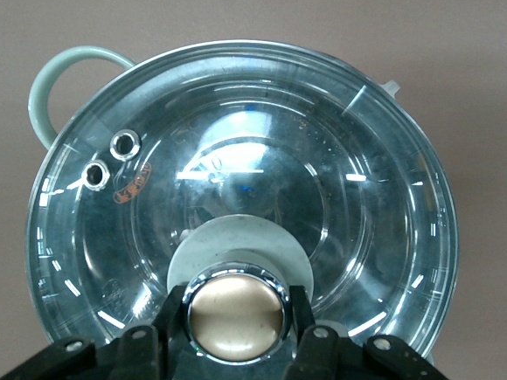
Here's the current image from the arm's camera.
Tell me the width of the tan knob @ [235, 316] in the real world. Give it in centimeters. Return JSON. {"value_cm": 4}
